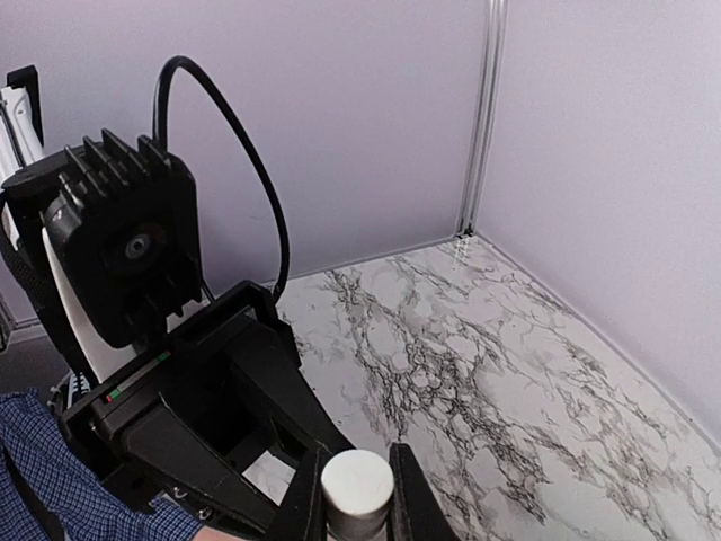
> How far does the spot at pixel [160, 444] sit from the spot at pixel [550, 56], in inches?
30.7 inches.
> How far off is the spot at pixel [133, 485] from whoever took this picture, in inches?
4.8 inches.
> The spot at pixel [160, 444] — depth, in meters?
0.097 meters.
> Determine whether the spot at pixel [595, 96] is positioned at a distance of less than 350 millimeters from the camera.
No.
